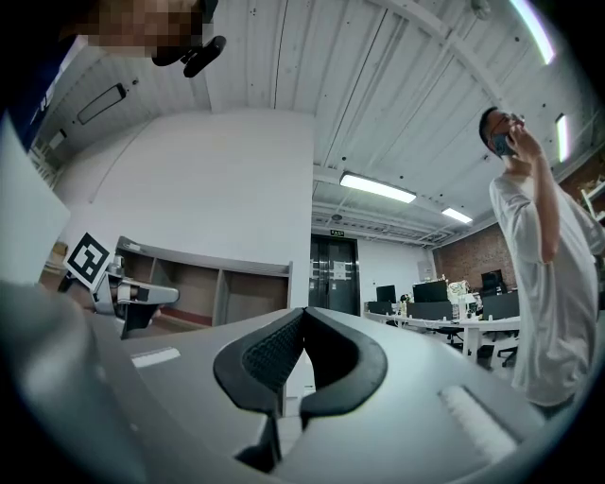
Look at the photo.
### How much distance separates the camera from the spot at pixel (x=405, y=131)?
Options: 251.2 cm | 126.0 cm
126.0 cm

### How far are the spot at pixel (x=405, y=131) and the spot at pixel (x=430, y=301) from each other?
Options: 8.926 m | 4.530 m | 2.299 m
2.299 m

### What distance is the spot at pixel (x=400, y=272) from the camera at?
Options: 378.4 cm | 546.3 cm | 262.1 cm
378.4 cm

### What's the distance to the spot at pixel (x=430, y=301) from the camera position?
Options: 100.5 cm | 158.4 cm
158.4 cm

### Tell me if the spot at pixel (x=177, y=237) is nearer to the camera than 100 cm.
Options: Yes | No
Yes

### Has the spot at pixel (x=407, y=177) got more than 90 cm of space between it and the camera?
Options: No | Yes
Yes

